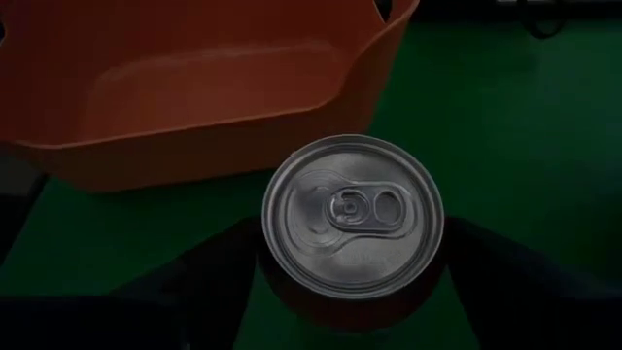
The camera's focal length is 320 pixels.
The in-plane displacement between the gripper axis and the red soda can at pixel (352, 214) amounts to 0.2 cm right and 1.1 cm up.
The in-plane displacement between the gripper axis and the orange bin at pixel (194, 87) amounts to 11.8 cm left and 3.0 cm up.
The forward distance from the fingertips along the tool axis to the orange bin at pixel (194, 87) is 20.1 cm.
